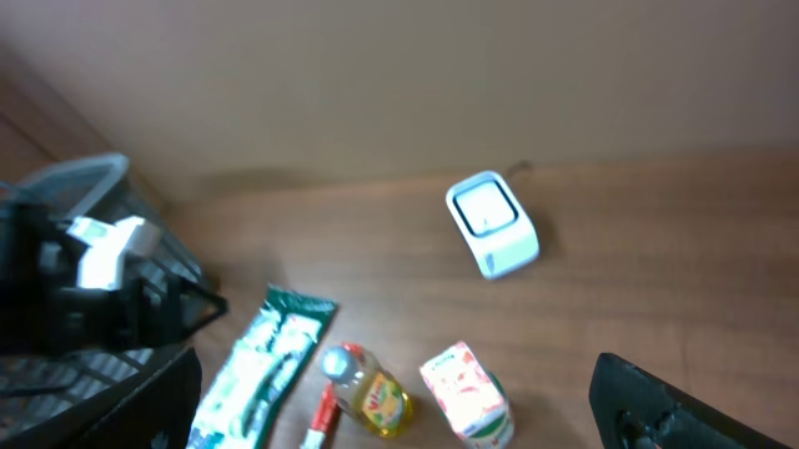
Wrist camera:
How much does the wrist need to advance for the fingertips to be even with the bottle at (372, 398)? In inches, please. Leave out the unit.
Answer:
9.1
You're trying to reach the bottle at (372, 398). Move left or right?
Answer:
left
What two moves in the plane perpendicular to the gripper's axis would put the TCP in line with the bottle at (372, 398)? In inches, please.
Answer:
1.0 to the left, 10.5 down
